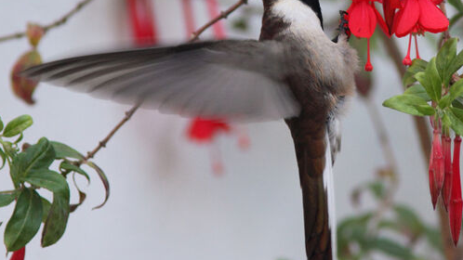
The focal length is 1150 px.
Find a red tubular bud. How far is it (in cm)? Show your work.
Position in the image: (456, 193)
Edge pixels: (455, 243), (457, 136)
Span in the image = √((457 − 455)² + (243 − 136)²) = 107 px
True span ≈ 3.6 cm
Depth = focal length × true span / span in the image = 1150 × 3.6 / 107 = 38.7 cm
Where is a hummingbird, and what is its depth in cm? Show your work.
Position in the image: (253, 93)
Edge pixels: (178, 45), (331, 163)
Span in the image = √((331 − 178)² + (163 − 45)²) = 193 px
True span ≈ 7.7 cm
Depth = focal length × true span / span in the image = 1150 × 7.7 / 193 = 45.9 cm
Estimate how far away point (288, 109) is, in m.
0.465
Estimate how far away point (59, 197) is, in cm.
41.2
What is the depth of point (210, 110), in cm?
44.8
